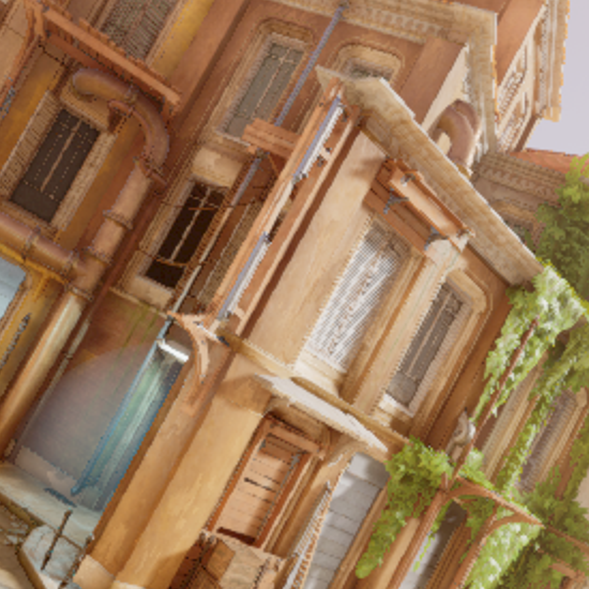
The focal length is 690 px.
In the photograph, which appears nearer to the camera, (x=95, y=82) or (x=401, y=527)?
(x=401, y=527)

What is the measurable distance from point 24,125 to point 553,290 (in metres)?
12.2

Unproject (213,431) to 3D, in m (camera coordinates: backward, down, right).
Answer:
(-10.54, 2.18, -1.26)

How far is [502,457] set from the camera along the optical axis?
15.6 meters

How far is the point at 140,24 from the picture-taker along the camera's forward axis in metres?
17.2

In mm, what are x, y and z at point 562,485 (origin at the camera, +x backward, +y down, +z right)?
(-16959, 4962, 6944)

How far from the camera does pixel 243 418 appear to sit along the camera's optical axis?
10.8m

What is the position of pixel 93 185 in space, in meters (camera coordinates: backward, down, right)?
(-16.74, -2.41, -4.66)

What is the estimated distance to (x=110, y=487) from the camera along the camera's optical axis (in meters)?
14.7

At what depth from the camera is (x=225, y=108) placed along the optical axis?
17037 mm

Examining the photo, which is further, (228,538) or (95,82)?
(95,82)

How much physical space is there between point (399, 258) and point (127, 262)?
6565mm

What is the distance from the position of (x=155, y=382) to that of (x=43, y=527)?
4.11 meters

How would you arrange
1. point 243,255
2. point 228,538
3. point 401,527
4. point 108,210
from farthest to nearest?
point 108,210 → point 401,527 → point 228,538 → point 243,255

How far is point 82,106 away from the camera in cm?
1693

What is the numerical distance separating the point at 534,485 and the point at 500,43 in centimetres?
1128

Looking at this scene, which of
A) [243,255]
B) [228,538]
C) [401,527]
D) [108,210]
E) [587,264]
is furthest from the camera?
[587,264]

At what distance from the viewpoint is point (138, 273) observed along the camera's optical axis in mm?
16289

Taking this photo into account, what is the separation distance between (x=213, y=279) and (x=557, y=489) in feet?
33.7

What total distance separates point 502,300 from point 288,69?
7.46 m

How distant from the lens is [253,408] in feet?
35.8

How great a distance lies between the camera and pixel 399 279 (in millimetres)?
13061

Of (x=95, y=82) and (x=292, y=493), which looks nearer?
(x=292, y=493)
